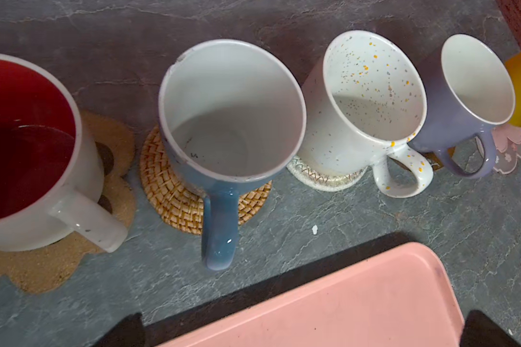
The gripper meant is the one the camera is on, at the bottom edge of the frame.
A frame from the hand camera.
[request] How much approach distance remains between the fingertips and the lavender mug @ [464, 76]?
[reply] around 26.8 centimetres
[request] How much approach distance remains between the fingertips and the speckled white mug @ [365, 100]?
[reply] around 23.3 centimetres
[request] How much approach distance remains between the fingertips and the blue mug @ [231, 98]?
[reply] around 17.3 centimetres
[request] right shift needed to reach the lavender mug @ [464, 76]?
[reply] yes
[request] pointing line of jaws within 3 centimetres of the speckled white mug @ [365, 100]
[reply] no
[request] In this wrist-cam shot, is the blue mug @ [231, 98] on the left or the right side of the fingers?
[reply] left
